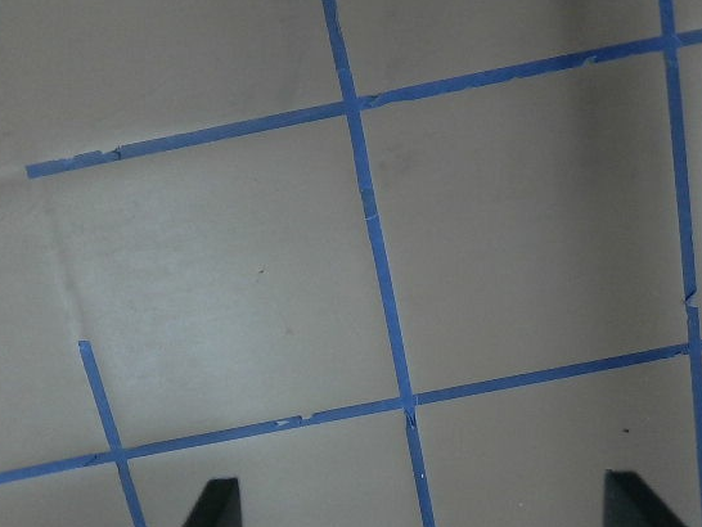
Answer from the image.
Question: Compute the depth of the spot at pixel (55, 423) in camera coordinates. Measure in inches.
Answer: 19.7

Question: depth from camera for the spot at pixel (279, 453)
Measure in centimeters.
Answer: 50.1

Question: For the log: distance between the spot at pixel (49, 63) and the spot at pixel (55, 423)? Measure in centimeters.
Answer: 28.5

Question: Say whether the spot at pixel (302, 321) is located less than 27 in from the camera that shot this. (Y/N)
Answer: Y

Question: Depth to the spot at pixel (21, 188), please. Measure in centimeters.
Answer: 46.2

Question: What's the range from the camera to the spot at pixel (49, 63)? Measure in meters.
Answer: 0.444

